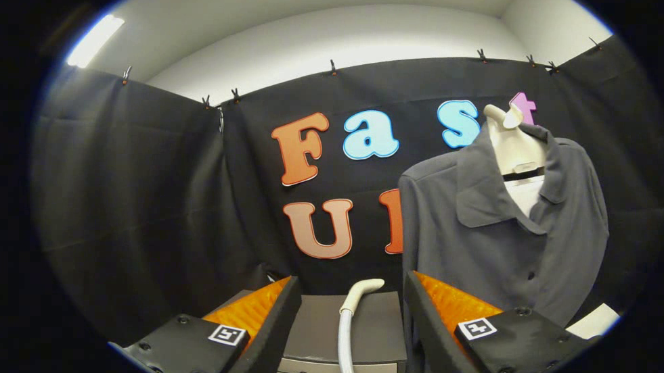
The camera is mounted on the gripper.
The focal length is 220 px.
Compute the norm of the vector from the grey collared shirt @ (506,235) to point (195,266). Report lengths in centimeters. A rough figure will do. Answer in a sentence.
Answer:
In the real scene, the grey collared shirt @ (506,235) and point (195,266) are separated by 105 cm, point to point.
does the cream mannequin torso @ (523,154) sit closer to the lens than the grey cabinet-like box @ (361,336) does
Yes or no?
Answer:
yes
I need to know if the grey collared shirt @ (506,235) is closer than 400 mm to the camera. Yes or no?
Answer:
yes
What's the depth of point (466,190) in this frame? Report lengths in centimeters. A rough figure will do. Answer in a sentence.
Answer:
The camera sees point (466,190) at a depth of 29 cm.
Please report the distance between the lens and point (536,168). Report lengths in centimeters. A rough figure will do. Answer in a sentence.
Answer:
In camera coordinates, point (536,168) has a depth of 25 cm.
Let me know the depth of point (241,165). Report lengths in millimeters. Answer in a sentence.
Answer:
Point (241,165) lies at roughly 1123 mm from the camera.
